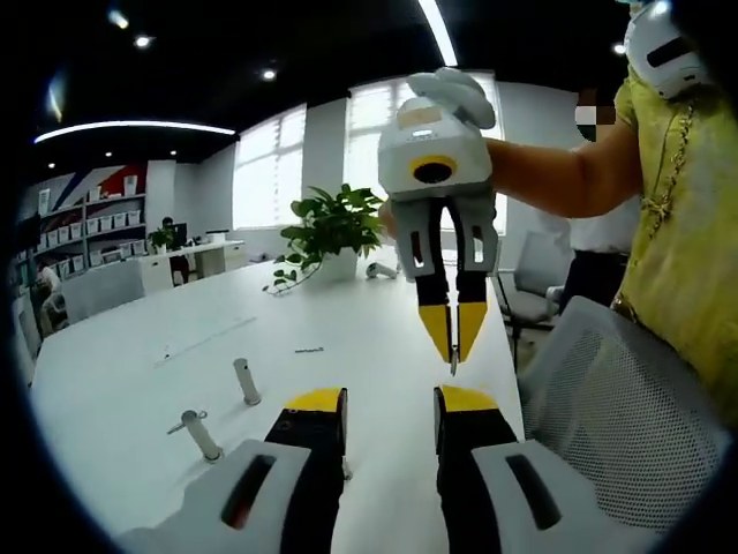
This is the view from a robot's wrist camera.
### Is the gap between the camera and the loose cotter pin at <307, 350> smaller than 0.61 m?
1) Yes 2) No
1)

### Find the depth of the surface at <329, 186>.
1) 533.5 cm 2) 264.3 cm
2)

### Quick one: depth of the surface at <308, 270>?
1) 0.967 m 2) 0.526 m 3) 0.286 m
1)

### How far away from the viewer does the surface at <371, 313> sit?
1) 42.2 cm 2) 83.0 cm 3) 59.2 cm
3)

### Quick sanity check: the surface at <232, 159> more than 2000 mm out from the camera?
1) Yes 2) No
1)

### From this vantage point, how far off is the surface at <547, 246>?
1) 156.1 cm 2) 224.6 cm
1)

